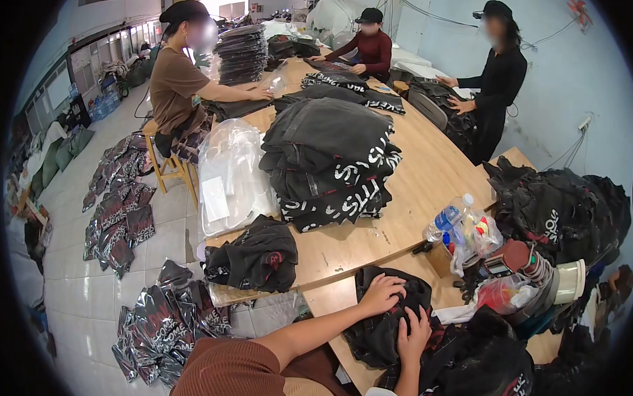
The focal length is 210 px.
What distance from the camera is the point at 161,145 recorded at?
82.0cm

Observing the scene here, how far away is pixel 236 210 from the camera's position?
0.561 m

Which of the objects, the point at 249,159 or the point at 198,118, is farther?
the point at 198,118

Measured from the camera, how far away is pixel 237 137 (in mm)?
689

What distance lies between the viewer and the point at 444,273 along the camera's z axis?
540mm

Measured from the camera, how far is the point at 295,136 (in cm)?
49.9

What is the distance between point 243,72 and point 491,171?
1719 mm

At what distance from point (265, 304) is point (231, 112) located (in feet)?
3.575

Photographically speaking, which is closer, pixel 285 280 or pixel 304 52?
pixel 285 280

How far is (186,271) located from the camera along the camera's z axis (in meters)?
1.194

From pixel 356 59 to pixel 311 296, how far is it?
11.276 feet

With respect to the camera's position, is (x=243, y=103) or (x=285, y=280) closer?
(x=285, y=280)

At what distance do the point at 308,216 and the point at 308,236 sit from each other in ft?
0.187

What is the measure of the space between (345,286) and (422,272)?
24.8cm

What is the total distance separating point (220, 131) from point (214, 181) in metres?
0.200

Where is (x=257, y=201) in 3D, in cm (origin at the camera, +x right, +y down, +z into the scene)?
(-16.6, 1.1, 58.5)

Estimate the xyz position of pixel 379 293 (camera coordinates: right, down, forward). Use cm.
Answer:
(15.4, 23.5, 46.8)

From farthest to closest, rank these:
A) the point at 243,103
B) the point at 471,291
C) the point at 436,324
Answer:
the point at 243,103, the point at 471,291, the point at 436,324

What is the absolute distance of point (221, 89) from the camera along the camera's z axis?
0.821m

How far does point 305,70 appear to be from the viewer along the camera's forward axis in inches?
56.74

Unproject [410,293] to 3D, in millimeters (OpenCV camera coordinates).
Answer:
(241, 250, 468)

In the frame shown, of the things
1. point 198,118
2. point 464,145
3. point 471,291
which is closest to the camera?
point 471,291

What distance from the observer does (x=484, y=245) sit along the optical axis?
1.514ft
